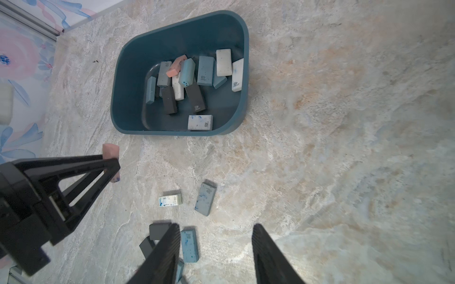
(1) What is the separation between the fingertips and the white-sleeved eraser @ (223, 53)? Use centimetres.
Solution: 25.1 centimetres, roughly.
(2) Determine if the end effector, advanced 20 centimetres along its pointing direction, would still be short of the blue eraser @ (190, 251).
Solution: No.
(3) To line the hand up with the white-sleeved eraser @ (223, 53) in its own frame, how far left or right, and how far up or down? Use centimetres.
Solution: Move the gripper 0.8 centimetres right and 9.2 centimetres up.
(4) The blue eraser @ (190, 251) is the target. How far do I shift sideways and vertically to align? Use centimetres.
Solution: Roughly 4.4 centimetres left and 17.5 centimetres down.
